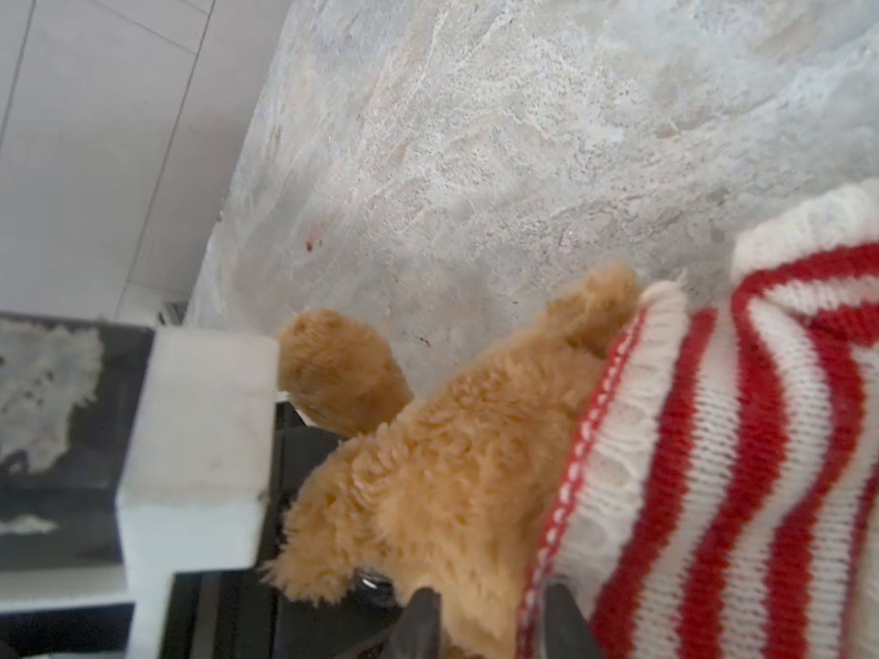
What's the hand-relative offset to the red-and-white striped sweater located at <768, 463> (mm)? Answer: 55 mm to the right; 21 mm up; 14 mm forward
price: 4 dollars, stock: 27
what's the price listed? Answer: 4 dollars
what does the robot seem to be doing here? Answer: probably handling a plush toy
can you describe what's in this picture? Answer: a fuzzy tan plush toy in a red and white striped knit lies on a mottled grey surface, with black and white gripper-like parts at the lower left.
